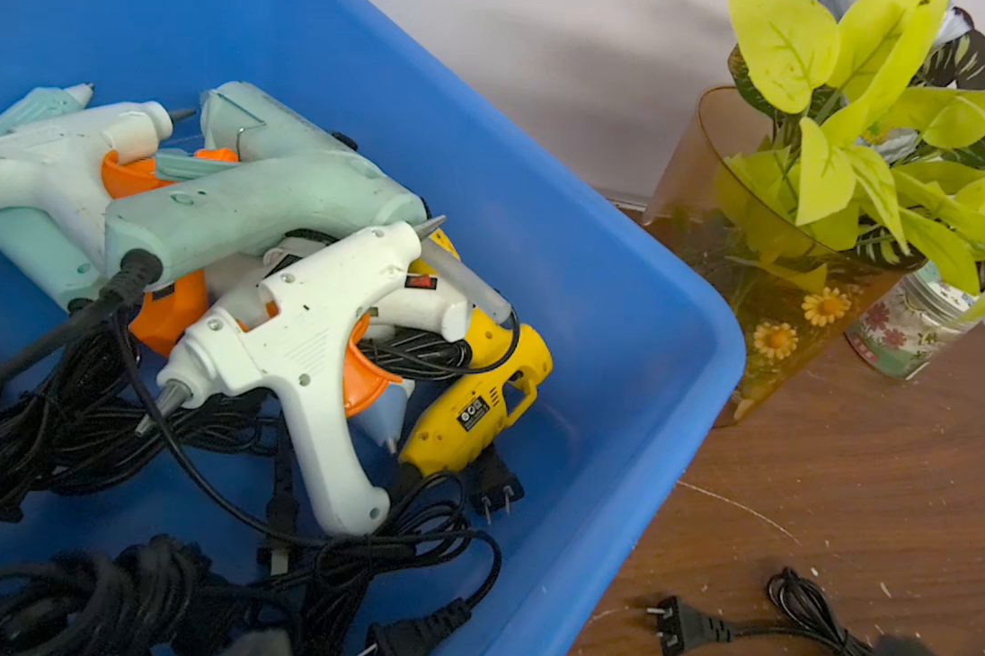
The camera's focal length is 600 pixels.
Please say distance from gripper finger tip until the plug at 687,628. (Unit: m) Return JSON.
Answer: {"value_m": 0.258}
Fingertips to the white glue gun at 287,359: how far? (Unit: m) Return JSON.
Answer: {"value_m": 0.187}
